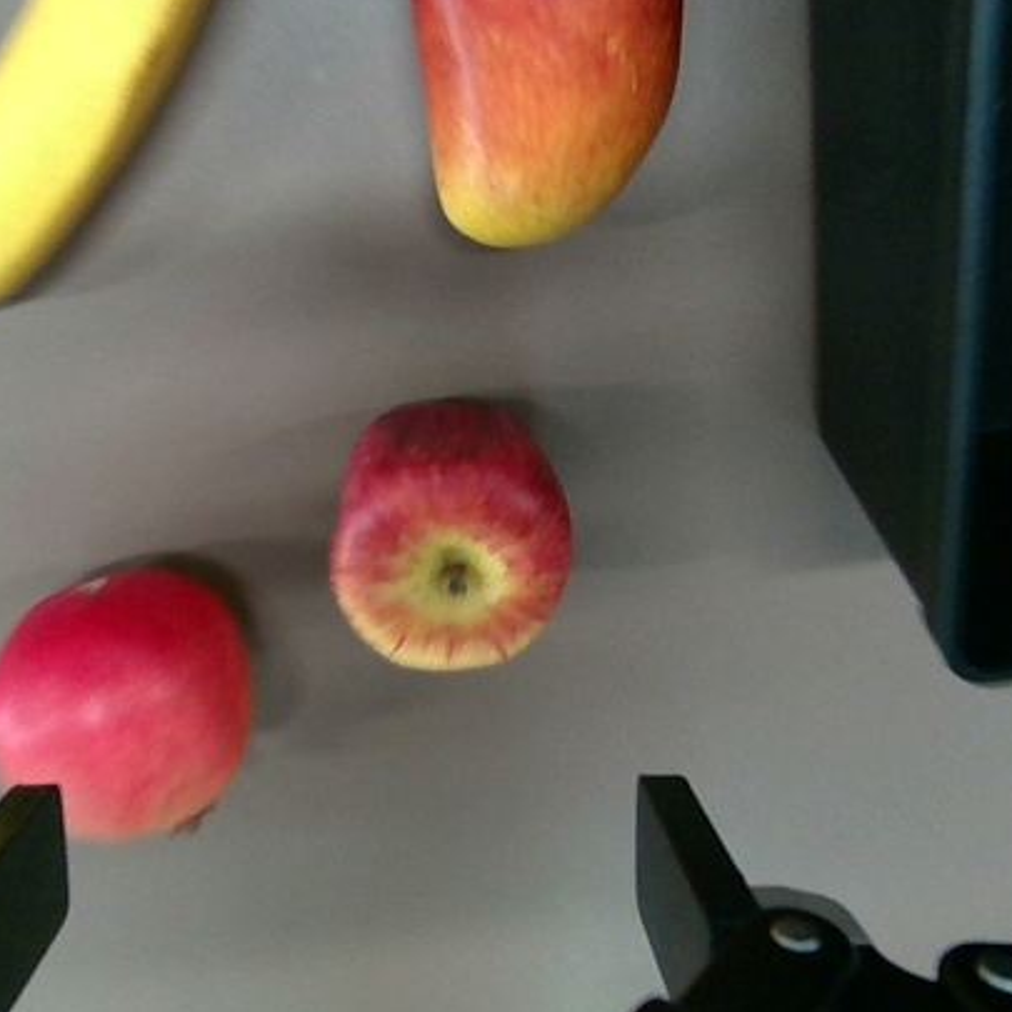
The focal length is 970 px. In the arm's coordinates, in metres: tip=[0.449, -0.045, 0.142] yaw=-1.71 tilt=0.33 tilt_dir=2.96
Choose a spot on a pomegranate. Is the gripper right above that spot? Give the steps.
Pomegranate: at (121, 698)
Going straight down, the gripper lands at: (380, 538)
Offset right in the picture ≈ -0.074 m
Offset up in the picture ≈ -0.050 m
Picture right, in the arm's axes = (cos(yaw), sin(yaw)) = (cos(-1.71), sin(-1.71)) = (-0.139, -0.990)
Picture up, in the arm's axes = (-sin(yaw), cos(yaw)) = (0.990, -0.139)
Move = offset right * picture right + offset up * picture up = -0.074 * (-0.139, -0.990) + (-0.050) * (0.990, -0.139) = (-0.039, 0.080) m
Goal = tip + move = (0.449, -0.045) + (-0.039, 0.080) = (0.410, 0.035) m
Length of the move = sqrt((-0.039)^2 + 0.080^2) = 0.089 m
Lined up (within 0.02 m)? 0.089 >= 0.02, so no
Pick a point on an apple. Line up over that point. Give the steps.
Apple: at (453, 533)
Going straight down, the gripper lands at: (380, 538)
Offset right in the picture ≈ 0.019 m
Offset up in the picture ≈ 0.001 m
Picture right, in the arm's axes = (cos(yaw), sin(yaw)) = (cos(-1.71), sin(-1.71)) = (-0.139, -0.990)
Picture up, in the arm's axes = (-sin(yaw), cos(yaw)) = (0.990, -0.139)
Move = offset right * picture right + offset up * picture up = 0.019 * (-0.139, -0.990) + 0.001 * (0.990, -0.139) = (-0.002, -0.019) m
Goal = tip + move = (0.449, -0.045) + (-0.002, -0.019) = (0.447, -0.064) m
Length of the move = sqrt((-0.002)^2 + (-0.019)^2) = 0.019 m
Lined up before moving (within 0.02 m)? 0.019 < 0.02, so yes
